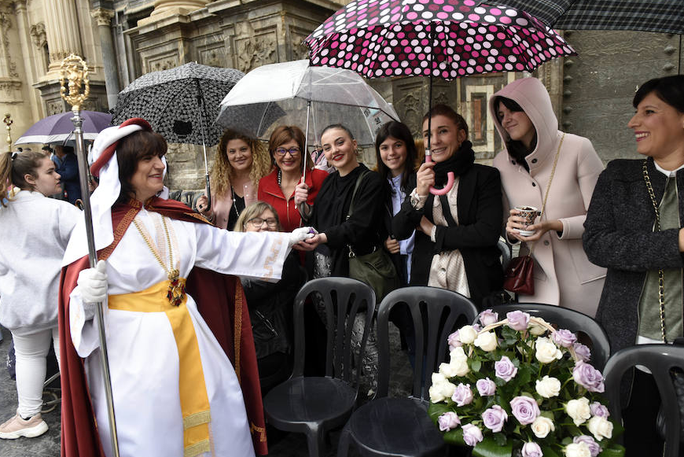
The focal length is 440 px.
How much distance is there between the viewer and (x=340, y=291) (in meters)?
2.67

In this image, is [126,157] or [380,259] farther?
[380,259]

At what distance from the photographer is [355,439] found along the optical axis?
79.4 inches

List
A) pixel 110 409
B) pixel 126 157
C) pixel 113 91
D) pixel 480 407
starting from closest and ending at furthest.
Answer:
pixel 480 407
pixel 110 409
pixel 126 157
pixel 113 91

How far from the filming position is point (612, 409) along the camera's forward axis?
170 centimetres

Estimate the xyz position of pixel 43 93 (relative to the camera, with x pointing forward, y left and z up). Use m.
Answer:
(12.79, 8.75, 3.94)

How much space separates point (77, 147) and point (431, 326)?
71.0 inches

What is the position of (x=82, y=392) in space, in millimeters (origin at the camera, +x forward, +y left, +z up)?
(2107, 1247, -787)

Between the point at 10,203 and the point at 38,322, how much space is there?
0.91 metres

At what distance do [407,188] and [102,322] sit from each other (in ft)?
6.43

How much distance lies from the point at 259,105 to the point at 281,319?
1928 mm

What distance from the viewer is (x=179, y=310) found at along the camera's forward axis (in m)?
2.19

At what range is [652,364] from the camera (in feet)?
5.39

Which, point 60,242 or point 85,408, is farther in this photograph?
point 60,242

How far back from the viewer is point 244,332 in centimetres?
259

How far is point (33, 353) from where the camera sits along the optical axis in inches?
131

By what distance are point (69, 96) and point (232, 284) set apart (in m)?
1.36

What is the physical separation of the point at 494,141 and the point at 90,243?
545 cm

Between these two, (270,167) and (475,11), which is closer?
(475,11)

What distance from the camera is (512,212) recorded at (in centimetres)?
237

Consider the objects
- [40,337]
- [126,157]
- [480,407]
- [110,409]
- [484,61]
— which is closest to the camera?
[480,407]

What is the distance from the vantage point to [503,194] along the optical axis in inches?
106

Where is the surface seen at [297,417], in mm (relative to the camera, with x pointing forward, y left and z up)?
(2232, 226, -959)
